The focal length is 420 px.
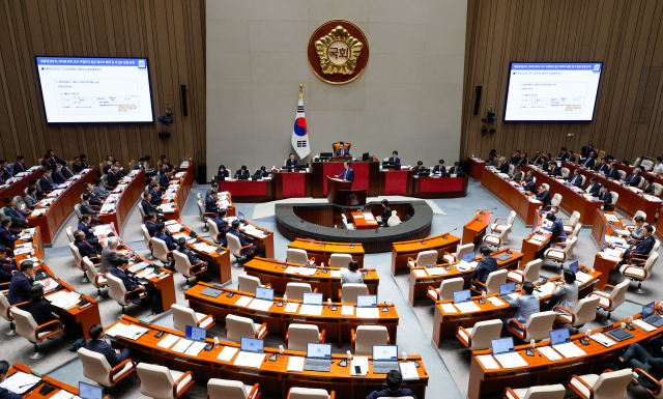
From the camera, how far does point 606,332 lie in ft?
19.9

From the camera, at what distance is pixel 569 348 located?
5652 millimetres

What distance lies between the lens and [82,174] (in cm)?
1362

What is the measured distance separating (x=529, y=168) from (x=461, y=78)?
441 centimetres

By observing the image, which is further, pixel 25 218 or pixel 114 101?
pixel 114 101

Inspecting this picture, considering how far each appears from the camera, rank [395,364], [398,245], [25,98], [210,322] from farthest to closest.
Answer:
1. [25,98]
2. [398,245]
3. [210,322]
4. [395,364]

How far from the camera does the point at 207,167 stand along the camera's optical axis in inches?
651

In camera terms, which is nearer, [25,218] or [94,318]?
[94,318]

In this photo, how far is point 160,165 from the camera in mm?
14664

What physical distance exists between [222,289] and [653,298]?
8.41 metres

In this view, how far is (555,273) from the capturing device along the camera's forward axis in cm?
945

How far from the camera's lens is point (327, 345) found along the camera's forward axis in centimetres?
546

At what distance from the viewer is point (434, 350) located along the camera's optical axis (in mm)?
6828

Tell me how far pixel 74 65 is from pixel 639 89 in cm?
2209

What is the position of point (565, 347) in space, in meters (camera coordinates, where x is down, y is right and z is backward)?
(2.02, 3.19, -5.67)

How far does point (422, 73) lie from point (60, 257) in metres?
13.5

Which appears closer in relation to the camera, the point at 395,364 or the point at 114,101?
the point at 395,364

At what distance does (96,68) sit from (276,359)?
13.9 meters

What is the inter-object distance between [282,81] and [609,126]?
1400cm

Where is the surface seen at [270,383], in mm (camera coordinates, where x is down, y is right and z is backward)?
(2496, -820, -5625)

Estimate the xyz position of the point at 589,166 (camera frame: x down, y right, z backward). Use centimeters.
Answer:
(-126, 981, -1577)

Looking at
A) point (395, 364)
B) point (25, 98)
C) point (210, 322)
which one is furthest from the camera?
point (25, 98)

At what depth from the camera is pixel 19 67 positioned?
47.6 feet
